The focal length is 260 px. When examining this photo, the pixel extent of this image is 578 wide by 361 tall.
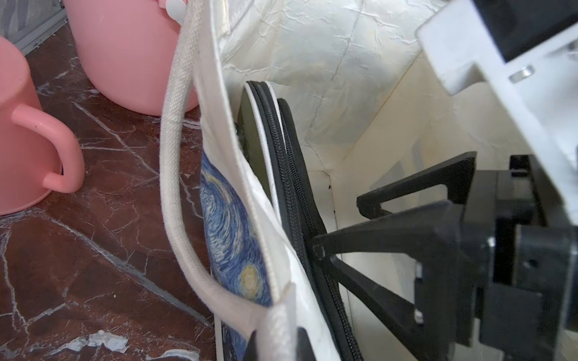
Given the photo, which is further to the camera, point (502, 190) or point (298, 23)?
point (298, 23)

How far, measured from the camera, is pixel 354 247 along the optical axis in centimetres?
13.3

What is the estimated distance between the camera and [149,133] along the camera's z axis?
1.151 feet

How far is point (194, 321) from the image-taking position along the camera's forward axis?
255 mm

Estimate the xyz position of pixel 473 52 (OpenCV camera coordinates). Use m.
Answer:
(0.068, -0.044, 0.103)

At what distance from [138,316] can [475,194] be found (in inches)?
10.95

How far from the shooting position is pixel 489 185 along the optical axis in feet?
0.409

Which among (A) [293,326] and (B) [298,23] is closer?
(A) [293,326]

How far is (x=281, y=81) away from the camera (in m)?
0.266

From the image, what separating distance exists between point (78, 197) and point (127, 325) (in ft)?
0.454

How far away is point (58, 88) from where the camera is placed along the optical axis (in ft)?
1.074

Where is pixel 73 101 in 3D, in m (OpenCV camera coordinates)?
(-0.275, -0.094, 0.328)

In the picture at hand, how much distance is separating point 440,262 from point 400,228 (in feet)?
0.060

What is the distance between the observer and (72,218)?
25.7 cm

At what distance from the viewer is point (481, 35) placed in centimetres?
10.1

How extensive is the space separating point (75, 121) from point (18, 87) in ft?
0.474

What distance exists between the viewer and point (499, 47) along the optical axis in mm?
99

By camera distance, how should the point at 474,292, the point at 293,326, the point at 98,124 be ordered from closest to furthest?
1. the point at 293,326
2. the point at 474,292
3. the point at 98,124

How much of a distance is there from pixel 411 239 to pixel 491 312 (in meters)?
0.035

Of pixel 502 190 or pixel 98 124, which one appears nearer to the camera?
pixel 502 190

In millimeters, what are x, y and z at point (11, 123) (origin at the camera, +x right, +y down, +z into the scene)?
(-205, -39, 186)

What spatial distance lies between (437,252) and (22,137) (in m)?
0.289

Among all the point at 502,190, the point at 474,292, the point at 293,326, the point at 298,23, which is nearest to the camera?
the point at 293,326
